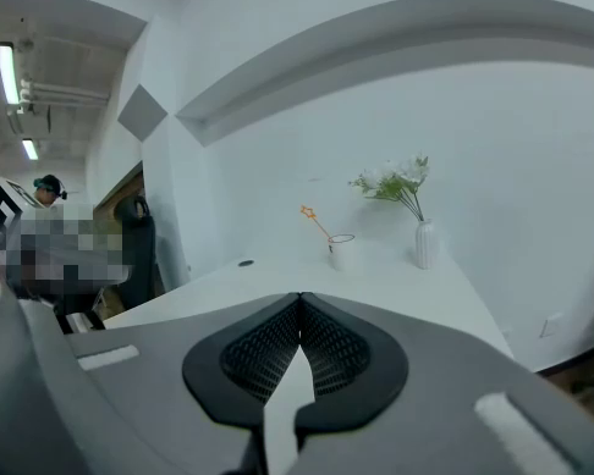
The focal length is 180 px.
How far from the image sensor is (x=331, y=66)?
465 millimetres

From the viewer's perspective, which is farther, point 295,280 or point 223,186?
point 223,186

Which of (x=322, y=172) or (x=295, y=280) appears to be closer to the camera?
(x=295, y=280)

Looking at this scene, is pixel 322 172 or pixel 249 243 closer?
pixel 322 172

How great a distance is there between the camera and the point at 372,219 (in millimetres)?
559

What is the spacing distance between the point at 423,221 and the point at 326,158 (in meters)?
0.357

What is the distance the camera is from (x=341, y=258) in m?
0.516

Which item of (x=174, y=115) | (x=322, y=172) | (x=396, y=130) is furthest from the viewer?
(x=174, y=115)

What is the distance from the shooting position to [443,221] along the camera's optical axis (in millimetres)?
462

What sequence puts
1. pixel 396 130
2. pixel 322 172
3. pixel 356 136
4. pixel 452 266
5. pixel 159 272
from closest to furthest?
pixel 452 266, pixel 396 130, pixel 356 136, pixel 322 172, pixel 159 272

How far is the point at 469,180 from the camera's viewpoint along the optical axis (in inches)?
15.54

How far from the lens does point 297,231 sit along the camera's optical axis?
0.692m

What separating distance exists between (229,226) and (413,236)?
765 millimetres

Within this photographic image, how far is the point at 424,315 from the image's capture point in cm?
28.5

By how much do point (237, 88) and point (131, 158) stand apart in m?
1.216

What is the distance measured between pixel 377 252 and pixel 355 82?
0.568m

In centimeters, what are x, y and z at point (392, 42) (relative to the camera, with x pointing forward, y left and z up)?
(35.1, -31.8, 62.0)

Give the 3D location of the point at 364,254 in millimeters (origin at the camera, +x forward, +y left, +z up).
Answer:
(597, -224, -61)

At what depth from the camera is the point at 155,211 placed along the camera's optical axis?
844 millimetres

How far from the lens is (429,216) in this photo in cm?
47.7

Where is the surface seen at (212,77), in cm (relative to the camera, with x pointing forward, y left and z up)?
(51.1, 33.8, 60.2)

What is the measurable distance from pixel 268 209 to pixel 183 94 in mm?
668

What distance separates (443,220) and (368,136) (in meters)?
0.345
